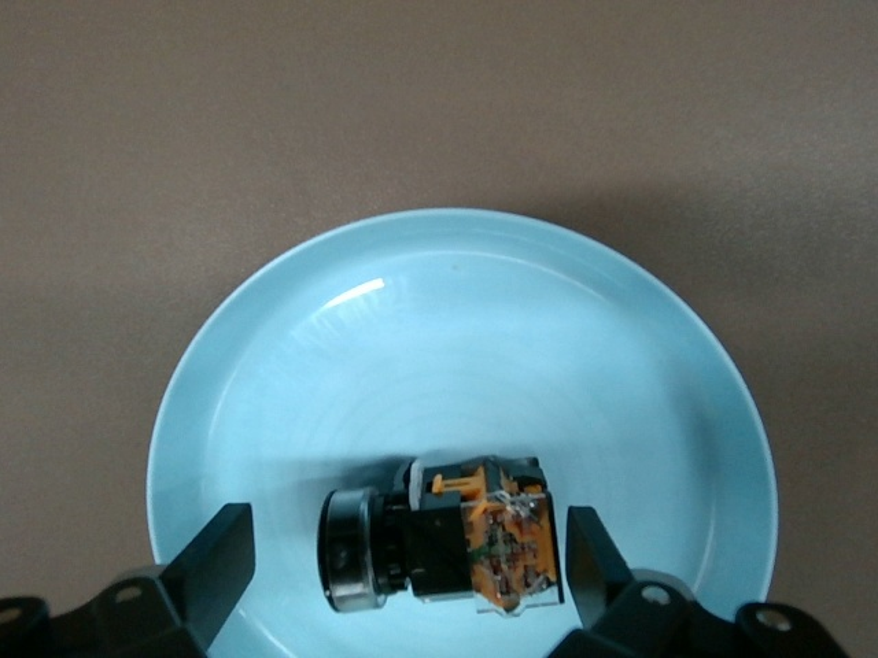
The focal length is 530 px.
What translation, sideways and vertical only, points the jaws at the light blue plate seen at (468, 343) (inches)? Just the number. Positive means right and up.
(0.7, 2.4)
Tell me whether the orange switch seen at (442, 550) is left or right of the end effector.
right
